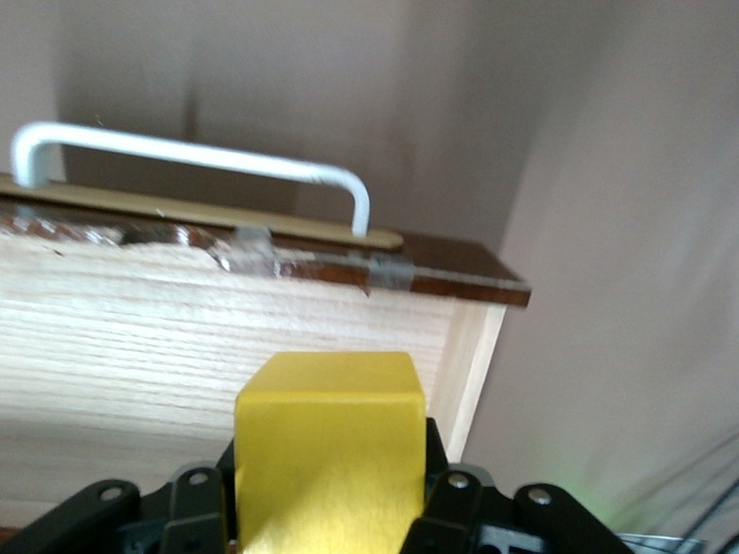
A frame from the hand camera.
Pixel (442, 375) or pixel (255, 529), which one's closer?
Pixel (255, 529).
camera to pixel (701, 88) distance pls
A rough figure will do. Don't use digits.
Thirty-five centimetres.
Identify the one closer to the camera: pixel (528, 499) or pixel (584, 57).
Pixel (528, 499).
